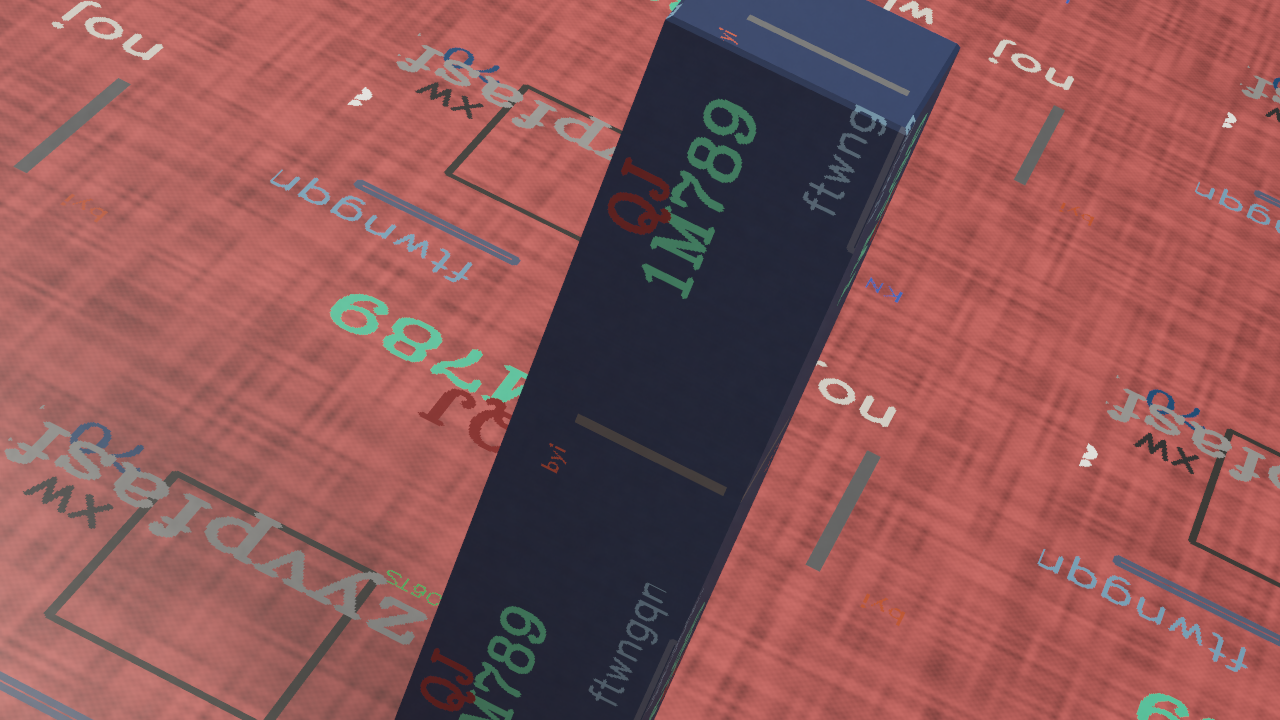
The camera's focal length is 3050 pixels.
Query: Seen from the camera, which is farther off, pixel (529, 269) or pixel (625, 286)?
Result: pixel (529, 269)
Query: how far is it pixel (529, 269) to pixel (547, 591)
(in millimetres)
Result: 221 millimeters
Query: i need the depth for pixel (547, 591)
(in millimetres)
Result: 568 millimeters
